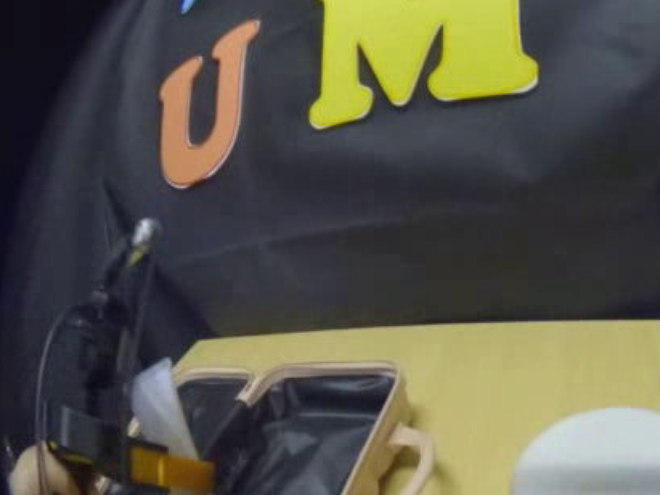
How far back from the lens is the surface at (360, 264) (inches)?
About 33.3 inches.
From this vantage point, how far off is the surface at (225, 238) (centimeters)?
Estimated at 97.3 centimeters.
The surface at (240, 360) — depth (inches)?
Somewhere near 36.6 inches.
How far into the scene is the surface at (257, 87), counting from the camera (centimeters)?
About 88.1 centimeters.
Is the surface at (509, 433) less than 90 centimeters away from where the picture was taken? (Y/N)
Y.
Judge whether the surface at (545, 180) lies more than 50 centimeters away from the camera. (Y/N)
Y.
